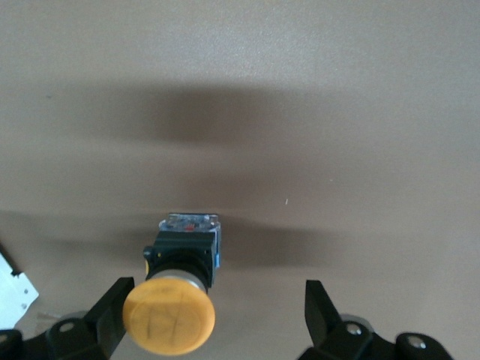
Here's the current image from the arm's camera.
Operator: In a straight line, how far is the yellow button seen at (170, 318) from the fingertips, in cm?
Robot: approx. 5.0 centimeters
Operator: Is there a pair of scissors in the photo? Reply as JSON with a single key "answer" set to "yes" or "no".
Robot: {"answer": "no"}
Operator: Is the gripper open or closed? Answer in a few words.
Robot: It is open.
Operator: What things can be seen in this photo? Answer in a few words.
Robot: A push button switch, gripper fingers, a white piece at the left edge, a plain surface
